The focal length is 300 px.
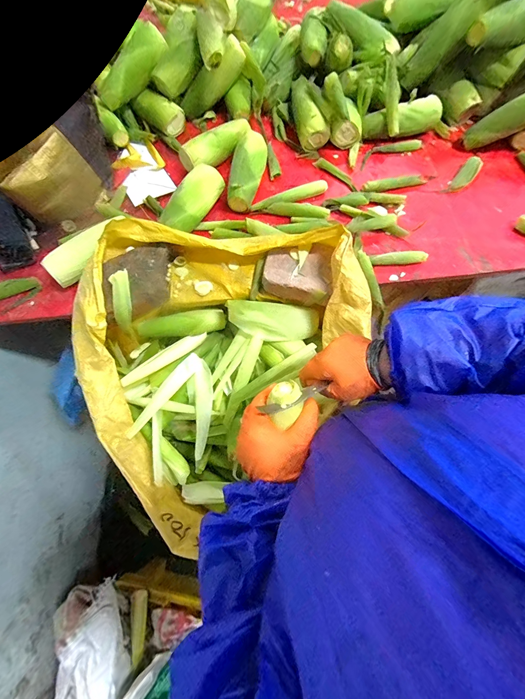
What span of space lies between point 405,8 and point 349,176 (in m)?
0.391

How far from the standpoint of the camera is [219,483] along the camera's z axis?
586 mm

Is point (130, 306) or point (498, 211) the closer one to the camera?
point (130, 306)

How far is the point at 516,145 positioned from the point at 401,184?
29.7 centimetres

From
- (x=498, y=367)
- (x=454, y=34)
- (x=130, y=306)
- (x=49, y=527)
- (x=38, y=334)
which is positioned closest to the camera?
(x=498, y=367)

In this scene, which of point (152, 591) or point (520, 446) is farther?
point (152, 591)

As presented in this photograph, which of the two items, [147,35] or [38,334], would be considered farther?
[38,334]

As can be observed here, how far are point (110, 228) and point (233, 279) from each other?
0.795 feet

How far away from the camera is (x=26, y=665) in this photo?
0.801 m

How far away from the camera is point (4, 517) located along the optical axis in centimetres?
74.5

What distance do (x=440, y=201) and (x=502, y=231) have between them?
13.8 cm

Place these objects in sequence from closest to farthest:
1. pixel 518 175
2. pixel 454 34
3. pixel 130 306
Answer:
pixel 130 306 → pixel 454 34 → pixel 518 175

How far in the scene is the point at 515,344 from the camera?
298mm

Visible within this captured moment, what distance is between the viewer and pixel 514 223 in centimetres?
62.4

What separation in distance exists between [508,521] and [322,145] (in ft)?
2.587

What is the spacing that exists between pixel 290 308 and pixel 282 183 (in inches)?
12.55

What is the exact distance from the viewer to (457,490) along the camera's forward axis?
17.7cm

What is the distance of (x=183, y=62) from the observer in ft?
2.081

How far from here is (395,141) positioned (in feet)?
2.286

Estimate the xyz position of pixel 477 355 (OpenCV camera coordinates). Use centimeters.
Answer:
(22.2, 0.4, 31.4)

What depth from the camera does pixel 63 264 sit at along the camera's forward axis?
0.559 metres

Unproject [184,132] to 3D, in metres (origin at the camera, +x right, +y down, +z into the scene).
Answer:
(-0.194, -0.540, 0.709)

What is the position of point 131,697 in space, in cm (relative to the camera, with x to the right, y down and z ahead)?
(-31.0, 81.9, 75.9)
